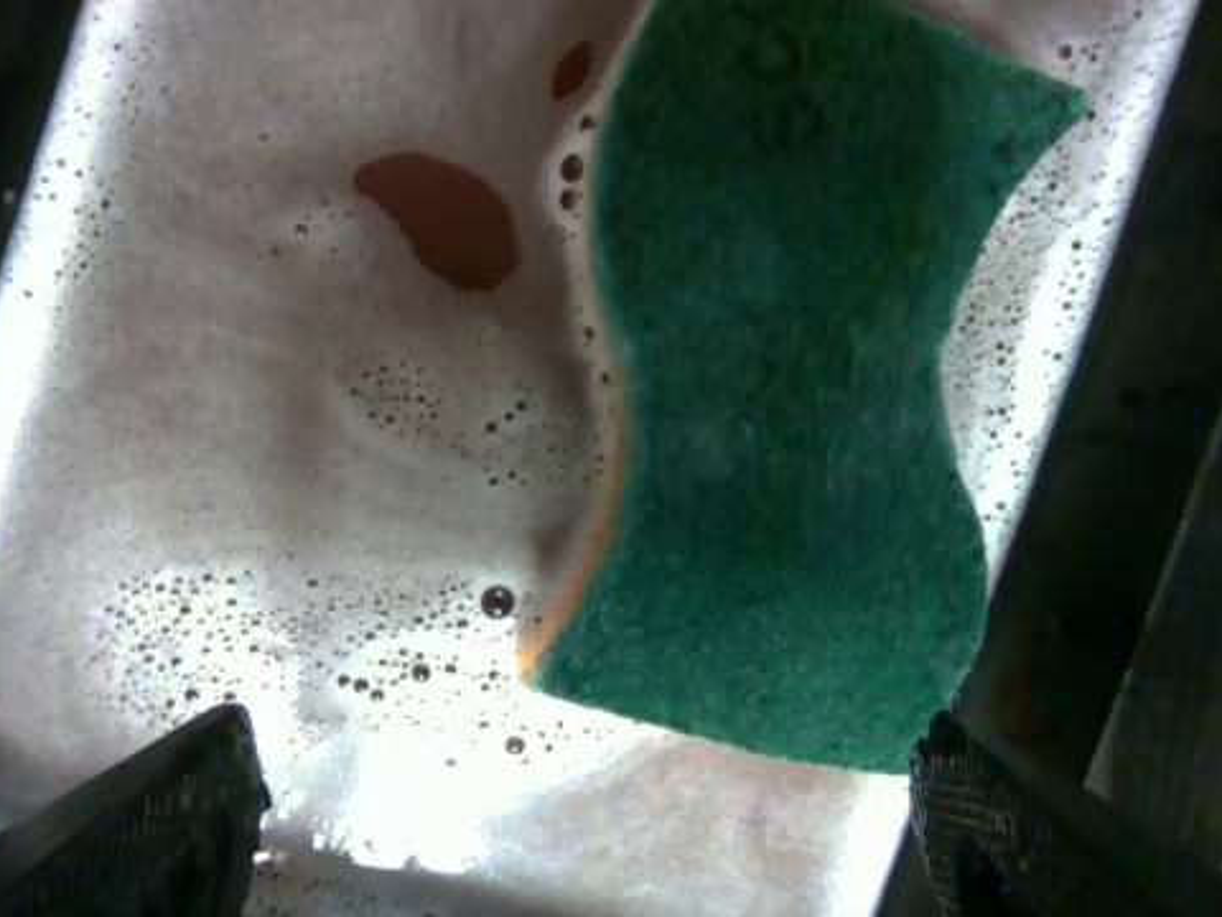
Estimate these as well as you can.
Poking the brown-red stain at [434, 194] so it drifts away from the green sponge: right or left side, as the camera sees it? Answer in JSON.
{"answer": "right"}
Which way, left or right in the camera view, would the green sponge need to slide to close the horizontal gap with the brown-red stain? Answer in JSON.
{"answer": "left"}
